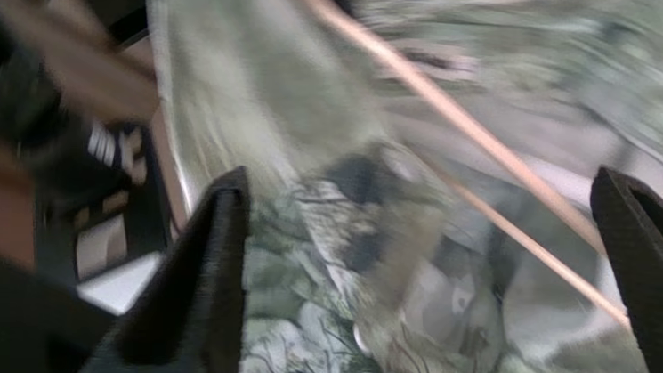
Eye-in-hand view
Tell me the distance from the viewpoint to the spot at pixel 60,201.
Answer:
64.6 cm
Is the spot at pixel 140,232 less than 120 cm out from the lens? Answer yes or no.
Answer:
Yes
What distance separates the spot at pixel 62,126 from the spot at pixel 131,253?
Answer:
14.2 cm
